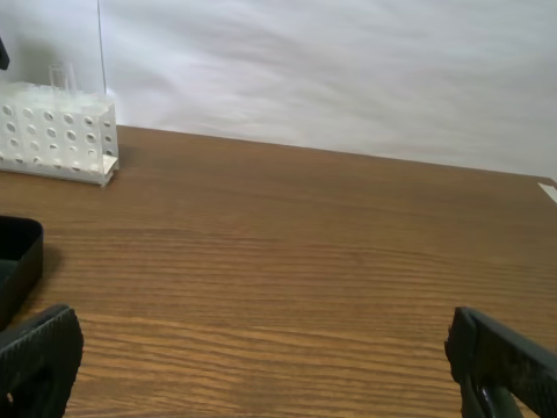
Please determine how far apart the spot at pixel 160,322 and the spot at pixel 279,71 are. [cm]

41.2cm.

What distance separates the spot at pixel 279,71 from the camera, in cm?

56.9cm.

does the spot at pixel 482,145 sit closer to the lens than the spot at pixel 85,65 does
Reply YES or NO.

NO.

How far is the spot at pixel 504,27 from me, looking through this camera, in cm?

54.6cm.

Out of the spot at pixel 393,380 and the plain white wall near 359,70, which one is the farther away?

The plain white wall near 359,70.

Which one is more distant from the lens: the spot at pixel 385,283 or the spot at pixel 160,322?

The spot at pixel 385,283.

